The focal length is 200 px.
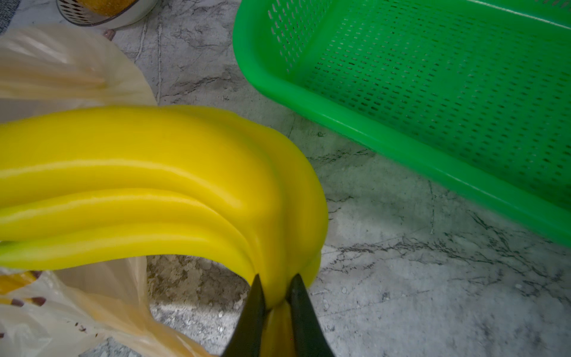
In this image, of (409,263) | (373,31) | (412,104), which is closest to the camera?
(409,263)

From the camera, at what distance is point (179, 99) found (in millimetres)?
291

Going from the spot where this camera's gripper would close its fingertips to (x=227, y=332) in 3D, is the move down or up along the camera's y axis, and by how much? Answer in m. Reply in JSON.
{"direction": "down", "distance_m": 0.103}

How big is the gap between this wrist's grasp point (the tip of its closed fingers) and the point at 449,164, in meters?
0.117

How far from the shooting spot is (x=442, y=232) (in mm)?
194

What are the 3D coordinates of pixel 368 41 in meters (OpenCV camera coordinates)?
(0.115, -0.157, 0.254)

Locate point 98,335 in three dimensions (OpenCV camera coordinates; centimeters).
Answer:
(-16.8, 14.2, 18.8)

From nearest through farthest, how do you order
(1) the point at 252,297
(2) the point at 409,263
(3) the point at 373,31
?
(1) the point at 252,297
(2) the point at 409,263
(3) the point at 373,31

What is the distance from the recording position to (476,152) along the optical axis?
201 mm

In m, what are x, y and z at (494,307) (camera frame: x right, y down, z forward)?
(0.189, 0.110, 0.175)

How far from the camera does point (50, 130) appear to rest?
7.9 centimetres

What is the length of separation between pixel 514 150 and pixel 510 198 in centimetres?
14.2

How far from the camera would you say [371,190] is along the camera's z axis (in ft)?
0.705

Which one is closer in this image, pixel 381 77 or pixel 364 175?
pixel 364 175

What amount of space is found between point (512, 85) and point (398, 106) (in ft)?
0.365

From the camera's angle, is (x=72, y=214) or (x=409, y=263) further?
(x=409, y=263)

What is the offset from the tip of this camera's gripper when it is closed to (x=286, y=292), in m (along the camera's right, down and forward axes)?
(0.003, -0.006, -0.015)

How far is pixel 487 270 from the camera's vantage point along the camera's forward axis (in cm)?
18.1

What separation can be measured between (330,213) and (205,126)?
172mm

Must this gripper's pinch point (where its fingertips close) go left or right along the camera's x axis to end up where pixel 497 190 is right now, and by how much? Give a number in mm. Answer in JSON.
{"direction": "right", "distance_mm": 121}

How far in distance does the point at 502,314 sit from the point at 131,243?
0.287 meters

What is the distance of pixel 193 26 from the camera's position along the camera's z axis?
1.052 feet

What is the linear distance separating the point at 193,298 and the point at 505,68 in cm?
41.1

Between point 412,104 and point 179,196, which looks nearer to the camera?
point 179,196

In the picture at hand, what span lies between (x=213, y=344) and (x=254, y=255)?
0.196 metres

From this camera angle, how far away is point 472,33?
22.8 cm

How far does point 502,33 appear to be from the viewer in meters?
0.221
